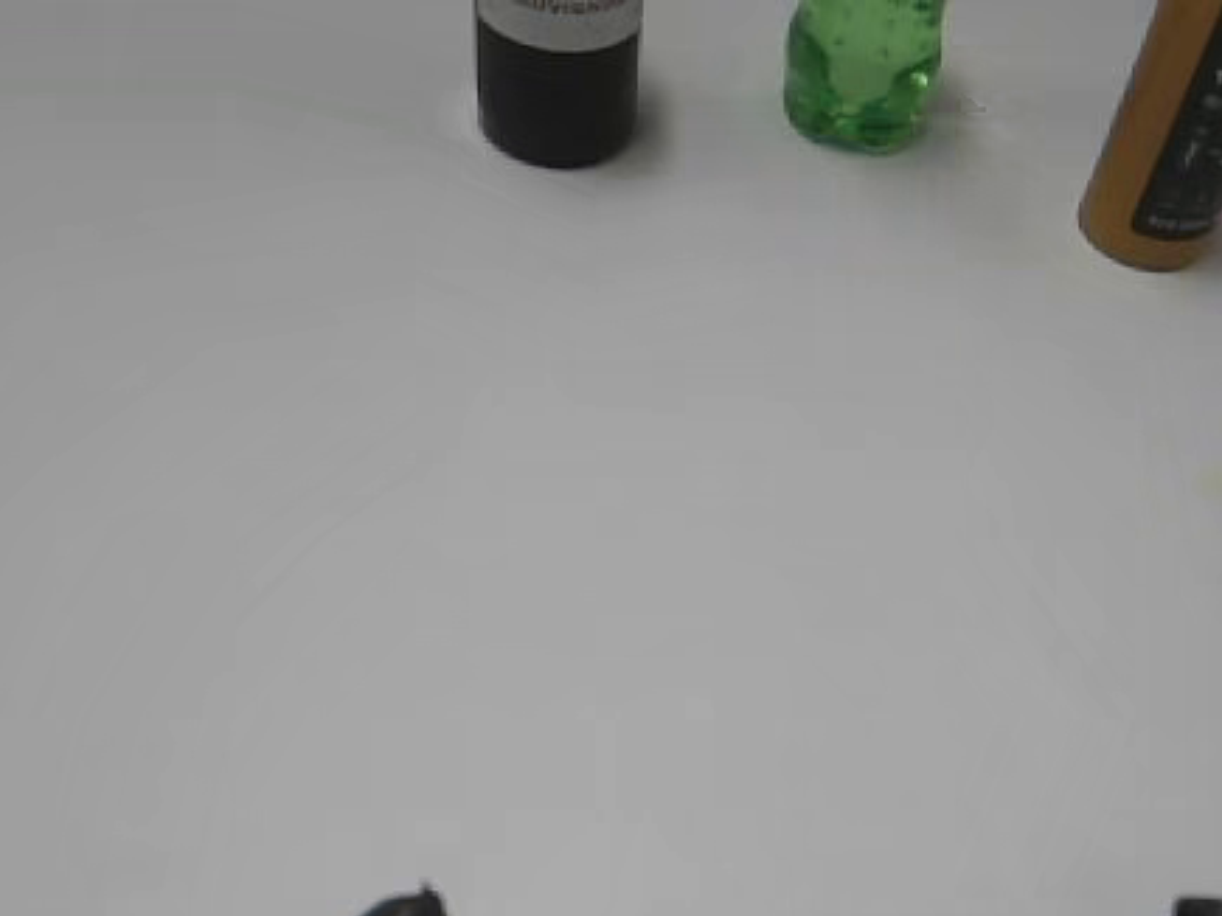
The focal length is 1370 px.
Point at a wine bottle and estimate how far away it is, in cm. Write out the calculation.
Pixel: (554, 57)
Edges: (478, 84), (636, 84)
Apparent size = 636 - 478 = 158 px
True size ≈ 5.5 cm
Distance = focal length × true size / apparent size = 1370 × 5.5 / 158 = 47.7 cm
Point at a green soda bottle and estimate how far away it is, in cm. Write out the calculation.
Pixel: (866, 57)
Edges: (787, 75), (936, 75)
Apparent size = 936 - 787 = 149 px
True size ≈ 5.5 cm
Distance = focal length × true size / apparent size = 1370 × 5.5 / 149 = 50.6 cm
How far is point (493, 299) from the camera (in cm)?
46.1
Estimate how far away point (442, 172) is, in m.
0.498
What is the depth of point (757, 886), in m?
0.343
